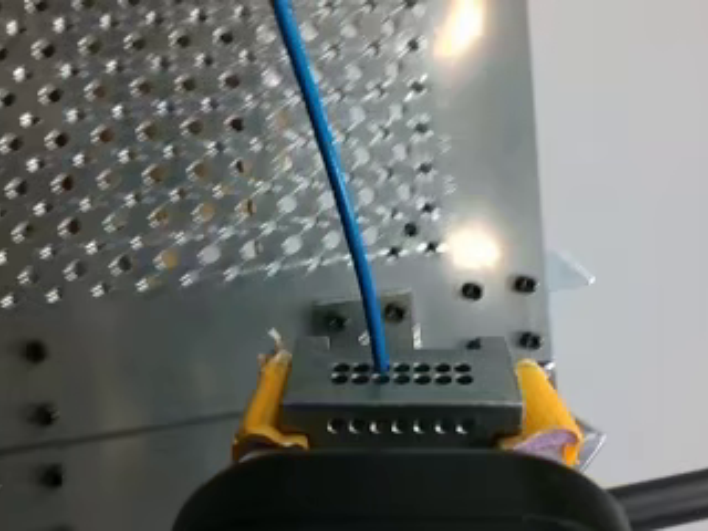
What depth would a depth sensor at the camera report for point 467,271? (Unit: centimeters) Answer in JSON.
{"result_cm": 34.3}

Report the depth value at point 662,105. (Unit: centimeters) Answer in JSON.
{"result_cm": 36.1}

Kindly provide the distance between point 242,27 and point 467,271. (Unit: centimeters) Answer in JSON.
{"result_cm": 16.2}

